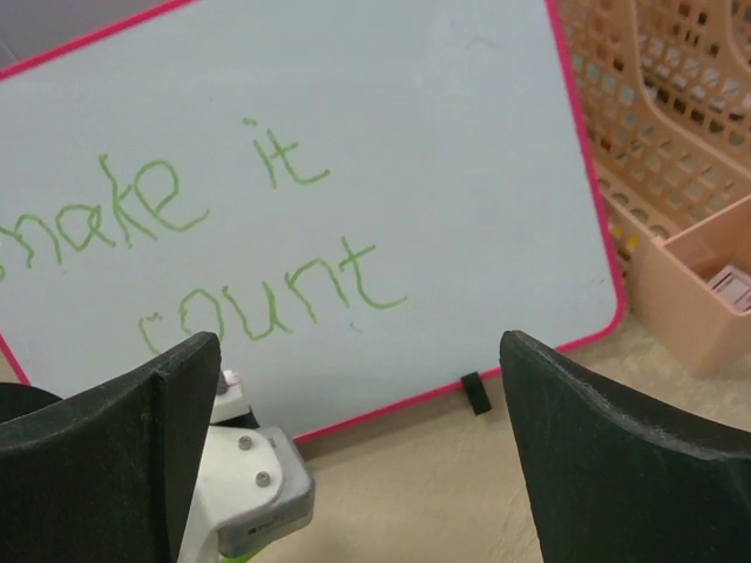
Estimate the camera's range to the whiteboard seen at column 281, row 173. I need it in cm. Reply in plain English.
The distance between the lens and the whiteboard is 32.6 cm.

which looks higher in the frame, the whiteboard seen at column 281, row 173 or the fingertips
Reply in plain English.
The whiteboard seen at column 281, row 173 is higher in the frame.

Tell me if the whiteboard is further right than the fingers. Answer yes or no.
No

